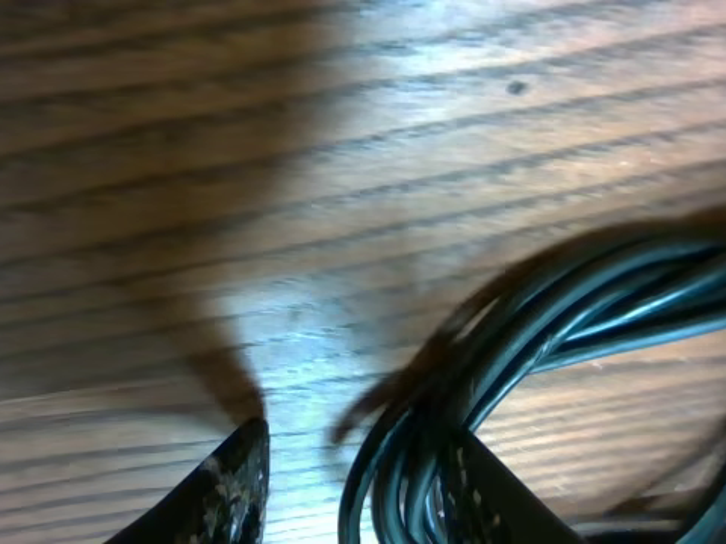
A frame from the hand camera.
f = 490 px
[request] I'd like the distance from the camera to the surface at (605, 213). Report lengths in millimeters. Leave out the unit.
[reply] 89
[request] Where along the depth axis is the surface at (577, 147), counting from the camera? Report lengths in millimeters. Leave out the unit.
[reply] 81
[request] Distance of the surface at (534, 157) from the lens? Report lengths in millimeters. Leave out the unit.
[reply] 80
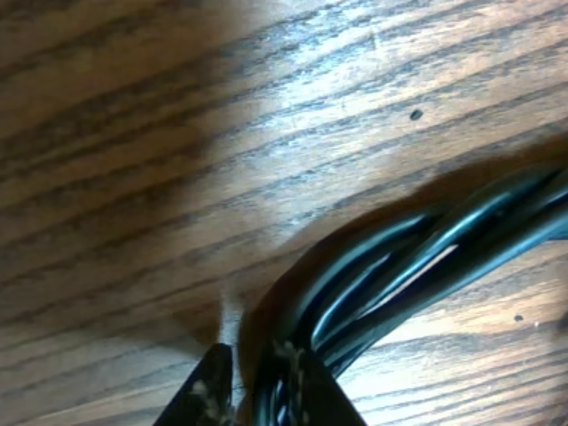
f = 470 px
[request] I'd like the distance from the camera to the surface at (557, 284). Report lengths in millimeters. Leave out the unit.
[reply] 115
[request] Where along the depth axis is the surface at (456, 73), counting from the camera? Report lengths in millimeters. Leave out the unit.
[reply] 87
[request] Distance of the surface at (451, 342) from the lens? Report lengths in millimeters. Leave out the unit.
[reply] 115
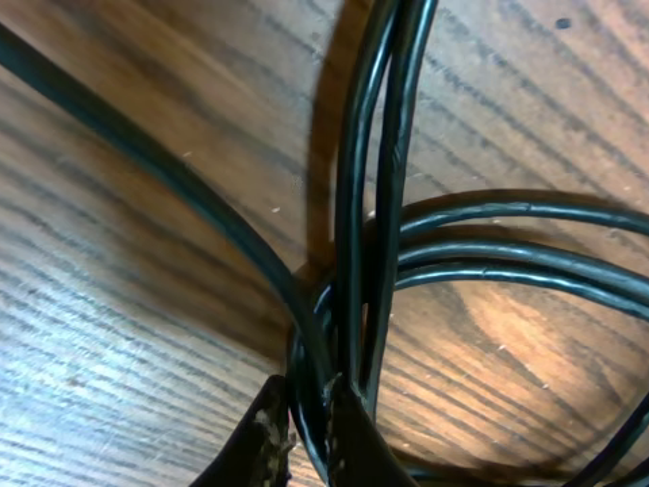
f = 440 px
[request] I'd like the distance from the camera to the surface at (39, 76). Report lengths in millimeters. Leave out the unit.
[reply] 65
[request] Where along the depth axis is the surface at (603, 349), counting from the camera? Report lengths in millimeters. Leave out the unit.
[reply] 124
[request] Distance of the surface at (354, 43) from the lens? Report lengths in millimeters. Leave out the unit.
[reply] 75
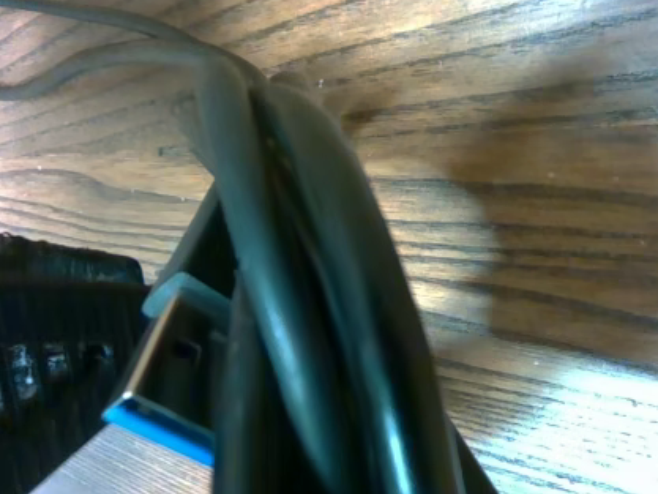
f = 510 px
[request] I'd like the distance from the camera to the surface at (442, 286). Report lengths in millimeters. Leave out the unit.
[reply] 111
[request] Where along the depth axis is the surface at (617, 368), counting from the camera? Report lengths in millimeters. Leave out the unit.
[reply] 92
[request] Distance of the surface at (256, 433) from the lens? Report lengths in millimeters. Leave out the unit.
[reply] 54
